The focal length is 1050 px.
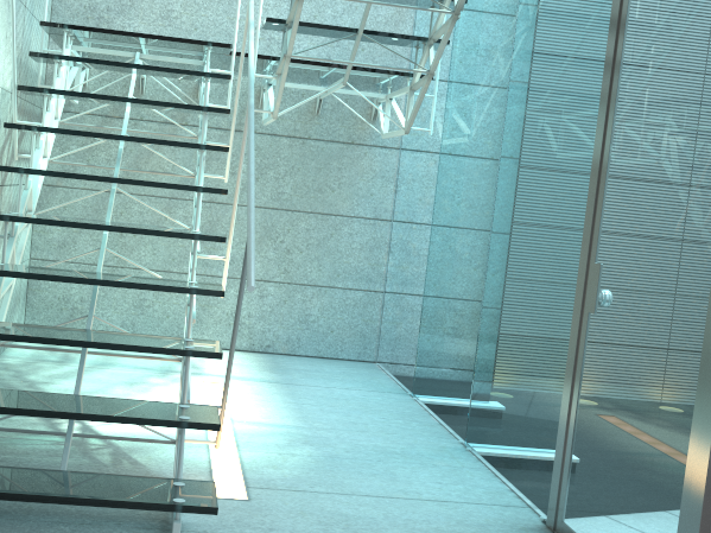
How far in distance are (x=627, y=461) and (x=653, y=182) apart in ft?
2.34

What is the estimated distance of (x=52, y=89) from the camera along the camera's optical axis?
159 inches

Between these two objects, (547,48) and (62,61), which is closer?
(547,48)

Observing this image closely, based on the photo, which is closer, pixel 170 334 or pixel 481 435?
pixel 481 435

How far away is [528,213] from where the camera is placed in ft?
12.0

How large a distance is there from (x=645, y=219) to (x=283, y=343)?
337 centimetres

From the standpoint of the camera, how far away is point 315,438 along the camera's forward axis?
3.96 m

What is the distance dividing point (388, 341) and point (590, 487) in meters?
2.80

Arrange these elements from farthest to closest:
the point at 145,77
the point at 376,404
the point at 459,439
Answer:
the point at 145,77 > the point at 376,404 > the point at 459,439

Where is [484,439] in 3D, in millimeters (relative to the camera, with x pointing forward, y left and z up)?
(3891, -473, -636)

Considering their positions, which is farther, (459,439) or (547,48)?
(459,439)

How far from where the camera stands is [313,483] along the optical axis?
3.35 m

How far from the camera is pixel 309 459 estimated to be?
3.64 meters

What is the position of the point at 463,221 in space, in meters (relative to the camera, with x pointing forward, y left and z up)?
(4.46, -0.45, 0.19)

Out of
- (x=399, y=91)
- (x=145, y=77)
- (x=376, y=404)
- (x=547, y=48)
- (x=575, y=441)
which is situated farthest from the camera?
(x=145, y=77)

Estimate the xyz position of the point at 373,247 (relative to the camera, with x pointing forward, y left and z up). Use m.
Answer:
(5.92, -0.10, 0.11)

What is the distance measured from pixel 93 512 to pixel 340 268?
10.6 feet

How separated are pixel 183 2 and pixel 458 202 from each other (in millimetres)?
2081

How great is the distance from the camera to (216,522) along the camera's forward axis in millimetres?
2842

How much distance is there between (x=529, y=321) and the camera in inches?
140

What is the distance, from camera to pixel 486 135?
4260 mm

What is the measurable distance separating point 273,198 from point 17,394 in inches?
119

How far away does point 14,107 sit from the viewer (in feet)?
13.4
